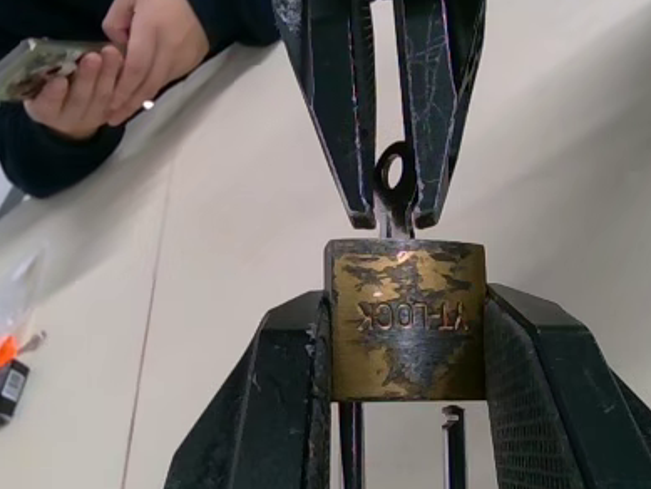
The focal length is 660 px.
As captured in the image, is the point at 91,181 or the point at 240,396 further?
the point at 91,181

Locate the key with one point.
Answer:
(394, 171)

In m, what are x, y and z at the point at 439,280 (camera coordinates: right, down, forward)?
(0.017, 0.006, 0.101)

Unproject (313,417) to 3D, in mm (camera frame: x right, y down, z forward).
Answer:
(-1, 18, 68)

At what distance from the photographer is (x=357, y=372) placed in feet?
0.319

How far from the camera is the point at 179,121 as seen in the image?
0.707 meters

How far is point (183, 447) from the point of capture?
68 millimetres

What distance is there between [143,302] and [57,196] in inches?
15.44

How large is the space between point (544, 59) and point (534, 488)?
317mm

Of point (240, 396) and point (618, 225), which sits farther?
point (618, 225)

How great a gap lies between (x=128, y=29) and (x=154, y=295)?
281mm

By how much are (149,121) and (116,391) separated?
43.3 centimetres

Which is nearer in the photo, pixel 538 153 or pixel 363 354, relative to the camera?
pixel 363 354

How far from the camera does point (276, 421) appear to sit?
0.066 metres

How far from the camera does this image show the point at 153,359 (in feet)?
1.352

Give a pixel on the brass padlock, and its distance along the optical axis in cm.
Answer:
(404, 322), 9.9 cm

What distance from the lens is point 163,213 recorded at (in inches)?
22.16

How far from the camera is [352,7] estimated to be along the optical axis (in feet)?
0.378

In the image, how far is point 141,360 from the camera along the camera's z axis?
16.57 inches
